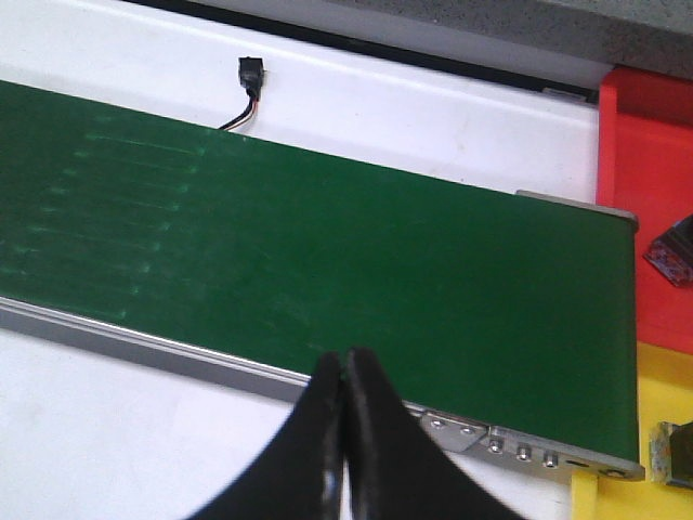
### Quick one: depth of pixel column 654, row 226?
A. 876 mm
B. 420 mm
B

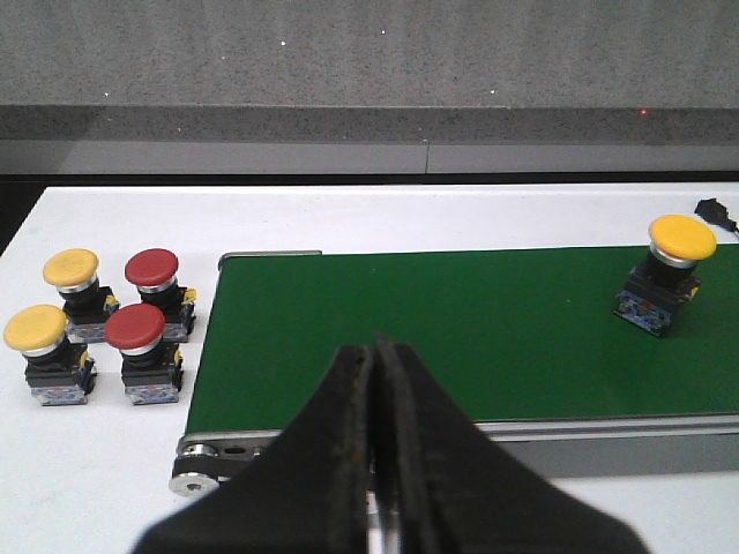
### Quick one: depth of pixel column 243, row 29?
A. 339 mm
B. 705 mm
B

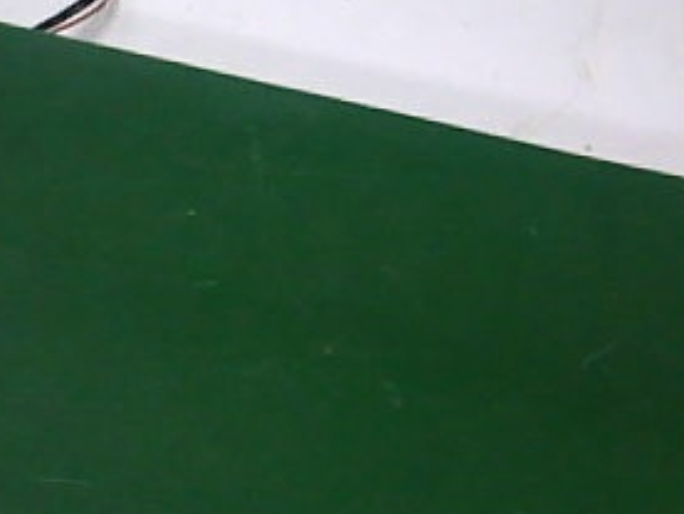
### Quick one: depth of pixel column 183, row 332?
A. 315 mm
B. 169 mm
A

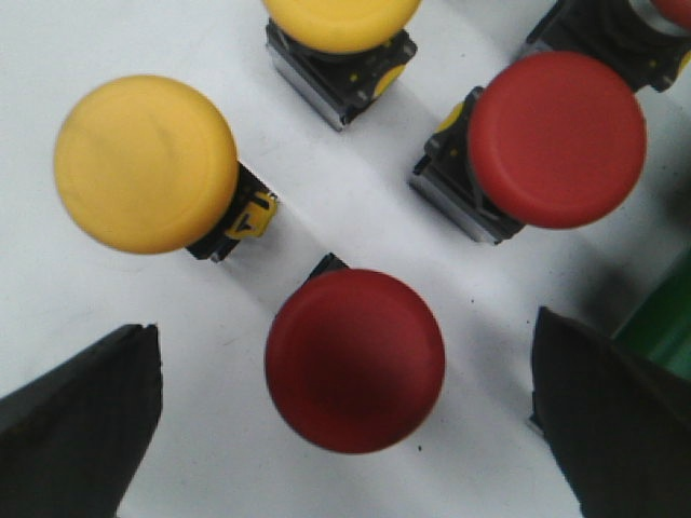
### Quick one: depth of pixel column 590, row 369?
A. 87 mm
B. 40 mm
A

